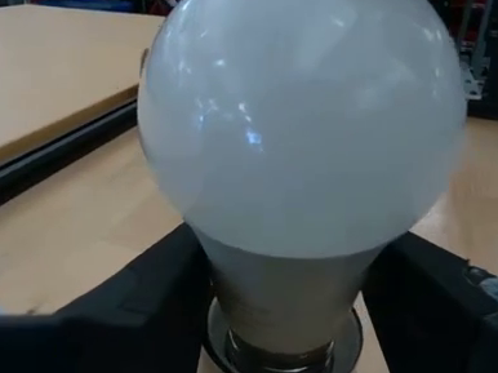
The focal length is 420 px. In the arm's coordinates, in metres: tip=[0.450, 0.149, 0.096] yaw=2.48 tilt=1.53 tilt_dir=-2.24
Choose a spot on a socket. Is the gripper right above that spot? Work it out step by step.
Socket: at (280, 356)
Spot straight below the gripper: below the image
Gap right in the image ≈ -0.002 m
Gap up in the image ≈ -0.024 m (measured in the arm's xy plane; from this camera angle, the point appears above the landing spot)
Image right, in the arm's axes = (cos(yaw), sin(yaw)) = (cos(2.48), sin(2.48)) = (-0.789, 0.614)
Image up, in the arm's axes = (-sin(yaw), cos(yaw)) = (-0.614, -0.789)
Move = gap right × image right + gap up × image up = -0.002 × (-0.789, 0.614) + (-0.024) × (-0.614, -0.789) = (0.016, 0.018) m
New position = tip + move = (0.450, 0.149) + (0.016, 0.018) = (0.466, 0.167) m
Distance to move = √(0.016² + 0.018²) = 0.024 m
Lined up (within 0.02 m)? 0.024 ≥ 0.02, so no
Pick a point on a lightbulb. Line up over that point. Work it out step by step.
Lightbulb: at (302, 105)
Spot straight below the gripper: below the image
Gap right in the image ≈ -0.004 m
Gap up in the image ≈ -0.040 m (measured in the arm's xy plane; from this camera angle, the point appears above the landing spot)
Image right, in the arm's axes = (cos(yaw), sin(yaw)) = (cos(2.48), sin(2.48)) = (-0.789, 0.614)
Image up, in the arm's axes = (-sin(yaw), cos(yaw)) = (-0.614, -0.789)
Move = gap right × image right + gap up × image up = -0.004 × (-0.789, 0.614) + (-0.040) × (-0.614, -0.789) = (0.028, 0.029) m
New position = tip + move = (0.450, 0.149) + (0.028, 0.029) = (0.478, 0.178) m
Distance to move = √(0.028² + 0.029²) = 0.040 m
Lined up already (within 0.02 m)? 0.040 ≥ 0.02, so no
